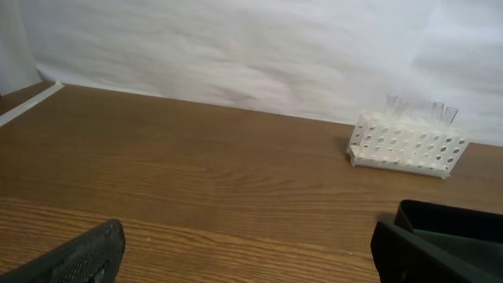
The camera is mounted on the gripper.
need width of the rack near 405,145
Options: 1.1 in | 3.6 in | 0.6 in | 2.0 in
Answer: 3.6 in
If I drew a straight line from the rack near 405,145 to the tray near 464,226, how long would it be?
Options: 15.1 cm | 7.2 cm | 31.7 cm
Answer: 15.1 cm
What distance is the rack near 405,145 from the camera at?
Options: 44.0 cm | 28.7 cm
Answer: 44.0 cm
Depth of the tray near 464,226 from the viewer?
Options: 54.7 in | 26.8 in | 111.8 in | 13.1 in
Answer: 13.1 in
